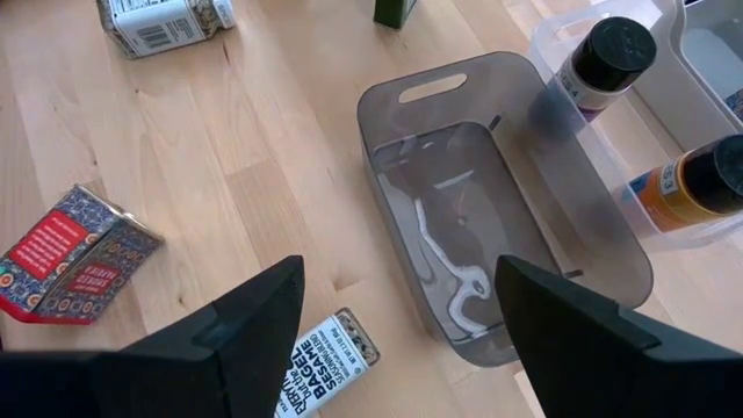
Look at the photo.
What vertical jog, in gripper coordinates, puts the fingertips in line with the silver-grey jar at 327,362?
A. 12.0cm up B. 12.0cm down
B
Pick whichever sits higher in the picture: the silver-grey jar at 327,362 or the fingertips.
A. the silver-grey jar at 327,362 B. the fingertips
B
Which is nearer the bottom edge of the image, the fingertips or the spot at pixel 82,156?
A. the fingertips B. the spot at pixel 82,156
A
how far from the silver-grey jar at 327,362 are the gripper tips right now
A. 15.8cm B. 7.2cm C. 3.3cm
A
